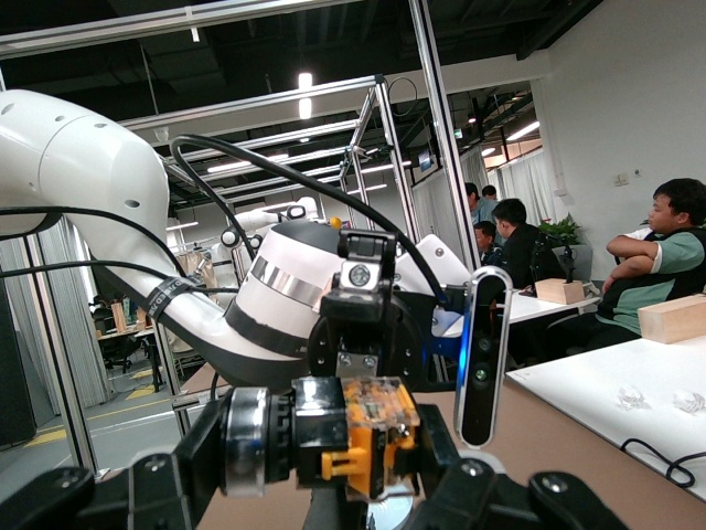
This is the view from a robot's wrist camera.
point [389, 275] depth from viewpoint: 19.1 cm.
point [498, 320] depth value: 22.9 cm.
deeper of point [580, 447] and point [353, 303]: Point [580, 447].
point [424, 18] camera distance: 120.0 cm.
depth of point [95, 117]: 44.1 cm.
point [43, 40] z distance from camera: 107.7 cm.
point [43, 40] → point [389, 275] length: 133.2 cm.
